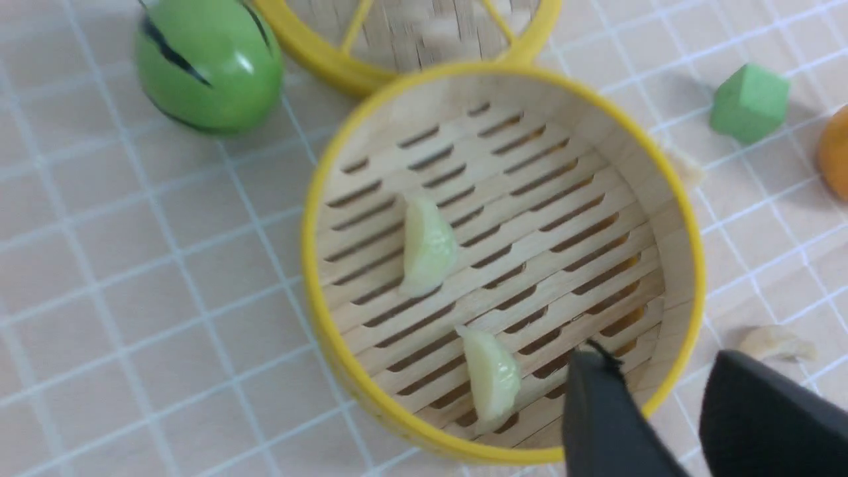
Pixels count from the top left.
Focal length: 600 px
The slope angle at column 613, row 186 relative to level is 51 degrees.
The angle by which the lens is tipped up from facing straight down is 18 degrees.
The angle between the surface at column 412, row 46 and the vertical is 81 degrees.
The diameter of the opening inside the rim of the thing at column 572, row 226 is 20.2 centimetres.
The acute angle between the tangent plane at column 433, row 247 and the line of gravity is 50 degrees.
